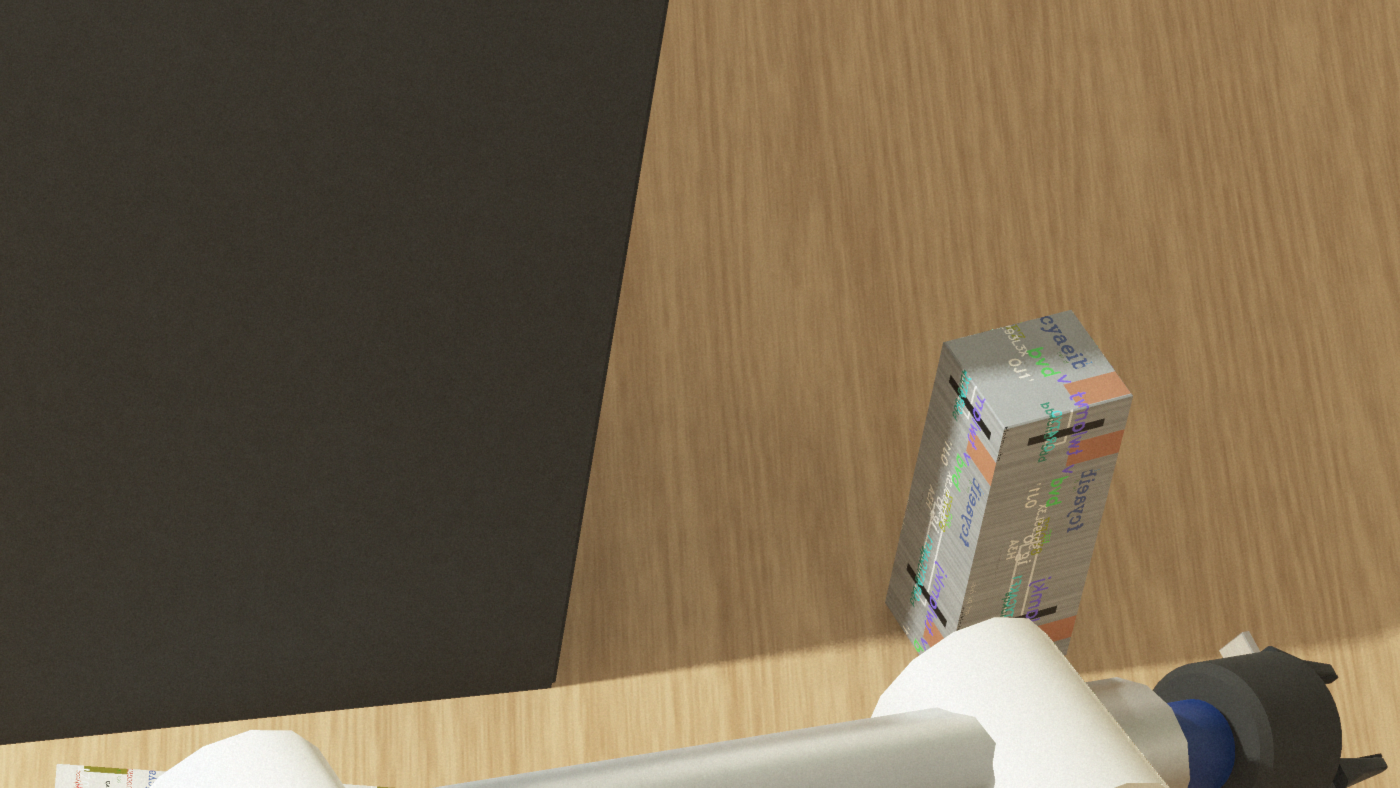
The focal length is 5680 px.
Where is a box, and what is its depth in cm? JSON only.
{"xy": [1009, 481], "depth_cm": 276.0}
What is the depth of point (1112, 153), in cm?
316.7
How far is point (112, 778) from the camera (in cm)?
274.6
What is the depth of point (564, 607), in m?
2.784
